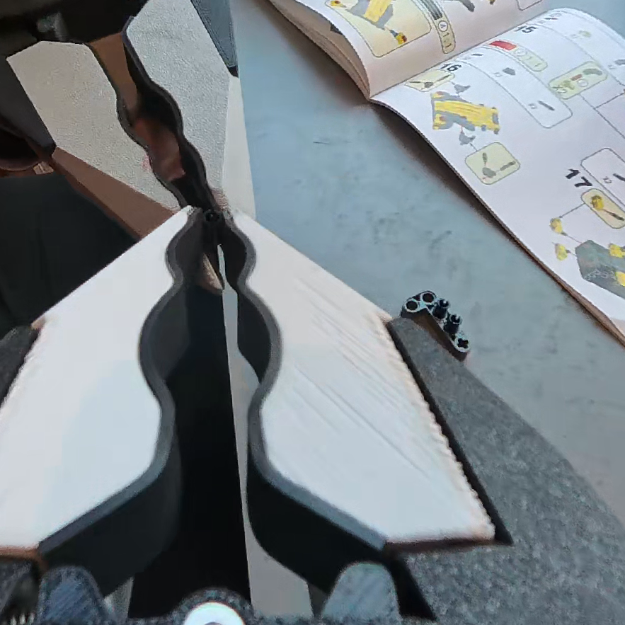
Give an estimate of the distance between the open instruction booklet at [532, 108] and the point at [497, 427].
Answer:
approx. 10.4 inches
Depth estimate for the open instruction booklet at [532, 108], please.
Answer:
approx. 12.0 inches
I'd like the distance from the camera to the point at [294, 386].
Answer:
approx. 3.4 inches
Length of the straight line joining the point at [112, 485] and the point at [85, 565]?
Answer:
approx. 0.4 inches
How far do you reckon the point at [499, 64] is from the point at [294, 386]?
Answer:
approx. 11.4 inches
